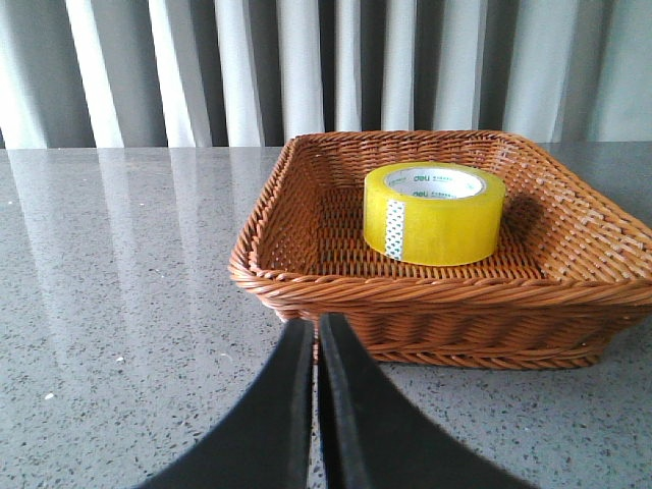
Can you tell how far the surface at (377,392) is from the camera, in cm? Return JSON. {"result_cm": 7.8}
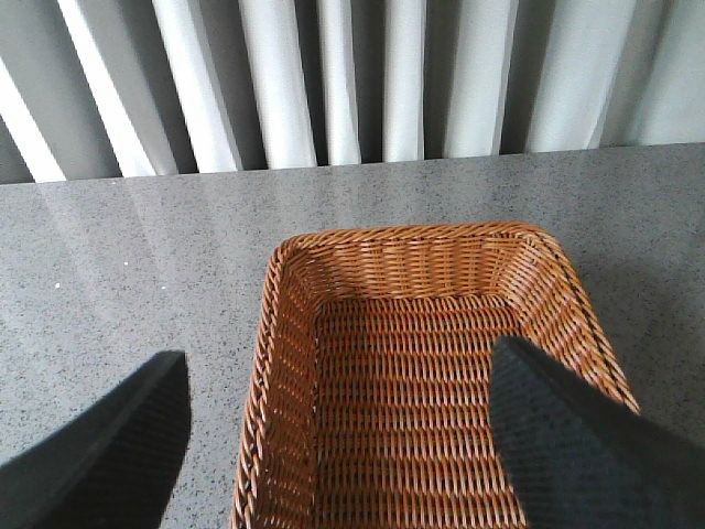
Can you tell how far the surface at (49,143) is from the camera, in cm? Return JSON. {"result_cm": 64.6}
